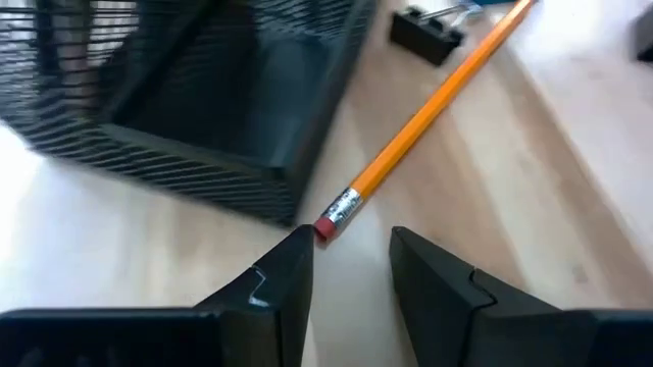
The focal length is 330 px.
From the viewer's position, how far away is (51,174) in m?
0.11

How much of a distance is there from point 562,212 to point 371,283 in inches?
2.92

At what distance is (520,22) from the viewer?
0.552ft

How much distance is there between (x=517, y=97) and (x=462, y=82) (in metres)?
0.03

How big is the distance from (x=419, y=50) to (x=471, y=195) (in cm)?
7.6

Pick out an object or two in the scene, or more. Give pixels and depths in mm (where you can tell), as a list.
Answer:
- black mesh organizer (195, 113)
- pencil (429, 106): 131 mm

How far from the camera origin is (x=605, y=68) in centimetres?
15.4

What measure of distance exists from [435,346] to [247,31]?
0.486 ft

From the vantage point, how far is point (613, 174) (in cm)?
12.4

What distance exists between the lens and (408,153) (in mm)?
125

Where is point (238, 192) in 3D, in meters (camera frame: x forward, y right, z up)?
(0.100, -0.027, -0.002)

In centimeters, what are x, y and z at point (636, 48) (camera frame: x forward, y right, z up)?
(16.1, 15.1, 6.8)

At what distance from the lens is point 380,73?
147 millimetres

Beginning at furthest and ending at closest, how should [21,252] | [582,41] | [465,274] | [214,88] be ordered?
1. [582,41]
2. [214,88]
3. [21,252]
4. [465,274]

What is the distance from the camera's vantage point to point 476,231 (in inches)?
4.35

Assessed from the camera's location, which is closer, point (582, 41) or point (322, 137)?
point (322, 137)

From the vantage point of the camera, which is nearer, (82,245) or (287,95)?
(82,245)

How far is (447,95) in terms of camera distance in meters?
0.14
